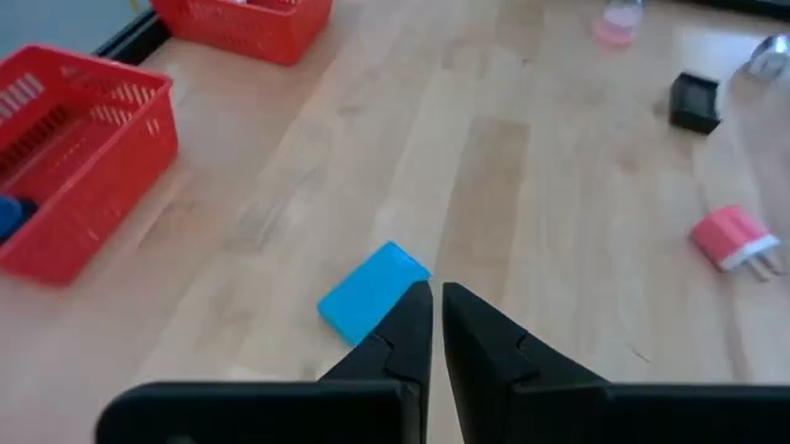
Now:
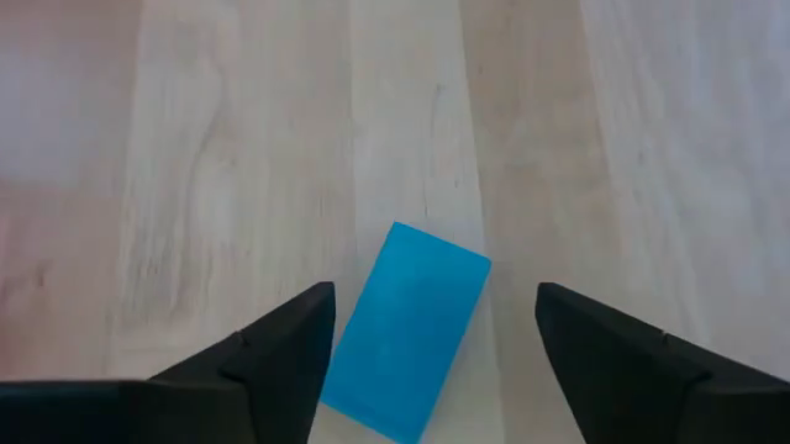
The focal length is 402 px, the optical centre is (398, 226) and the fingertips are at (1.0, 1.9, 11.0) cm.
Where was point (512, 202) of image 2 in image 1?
[454, 251]
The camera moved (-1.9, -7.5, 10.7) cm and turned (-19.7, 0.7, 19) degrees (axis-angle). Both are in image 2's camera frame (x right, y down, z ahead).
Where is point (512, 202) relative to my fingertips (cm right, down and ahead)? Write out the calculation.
Same point in image 1: (454, 251)
Lens distortion: small
Corrected for the turn = (454, 251) rotated by (19.7, -0.7, -19) degrees = (433, 92)
Disparity in y = 92 - 202 = -110 px
Pixels from centre = 92 - 226 = -134 px
Depth = (focal length * move down - pixels from centre * move ahead) / disparity = (402 * (-7.5) - (-134) * 10.7) / (-110) = (-3015 - (-1433.8)) / (-110) = -1581.2 / (-110) = 14.4 cm
Right of the camera = (x - centre x) * depth / focal length = (512 - 398) * 14.4 / 402 = 4.1 cm
Down from the camera = (y - centre y) * depth / focal length = (202 - 226) * 14.4 / 402 = -0.9 cm
From the fingertips = (right, down, depth) - fingertips = (4.1, -0.9, 14.4) - (1.0, 1.9, 11.0) = (3.1, -2.8, 3.4) cm
Would closing now pinch that exact spot? no
